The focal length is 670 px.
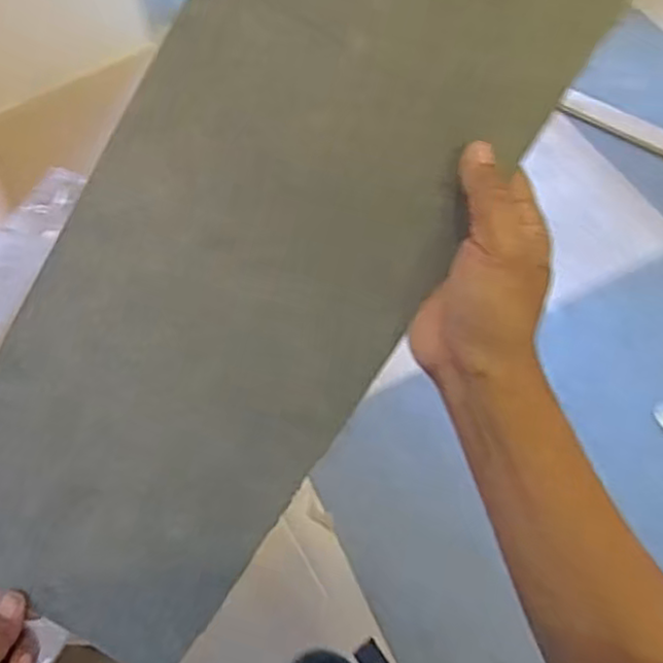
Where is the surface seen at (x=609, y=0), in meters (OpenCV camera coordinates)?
(0.149, -0.178, 0.355)

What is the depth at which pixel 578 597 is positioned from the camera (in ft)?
1.218

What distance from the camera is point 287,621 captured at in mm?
1346

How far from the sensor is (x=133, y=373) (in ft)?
1.394

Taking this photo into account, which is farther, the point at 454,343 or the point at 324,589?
the point at 324,589

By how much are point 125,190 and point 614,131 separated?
1.749m

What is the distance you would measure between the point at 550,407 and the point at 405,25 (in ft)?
0.723

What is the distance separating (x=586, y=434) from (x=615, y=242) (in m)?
0.450

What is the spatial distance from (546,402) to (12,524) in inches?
14.01

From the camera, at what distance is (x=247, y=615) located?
1351 millimetres

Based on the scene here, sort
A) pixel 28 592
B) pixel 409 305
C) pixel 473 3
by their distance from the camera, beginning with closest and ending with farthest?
pixel 473 3 < pixel 409 305 < pixel 28 592

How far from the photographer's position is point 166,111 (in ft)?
1.230

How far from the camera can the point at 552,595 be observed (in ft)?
1.253

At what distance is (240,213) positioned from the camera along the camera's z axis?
0.392 meters

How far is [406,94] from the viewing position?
1.211 feet

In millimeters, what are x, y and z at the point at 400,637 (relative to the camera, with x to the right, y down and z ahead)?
(129, 592, 1442)

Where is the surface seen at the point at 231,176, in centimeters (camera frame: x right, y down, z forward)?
(-6.0, -9.2, 38.6)

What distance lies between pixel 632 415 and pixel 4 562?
1.340m

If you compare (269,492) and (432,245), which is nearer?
(432,245)

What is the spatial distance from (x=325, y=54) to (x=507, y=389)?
8.15 inches

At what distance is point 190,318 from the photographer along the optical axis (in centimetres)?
41.2

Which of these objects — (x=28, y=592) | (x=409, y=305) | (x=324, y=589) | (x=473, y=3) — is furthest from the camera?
(x=324, y=589)

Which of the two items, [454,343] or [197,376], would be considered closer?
[454,343]
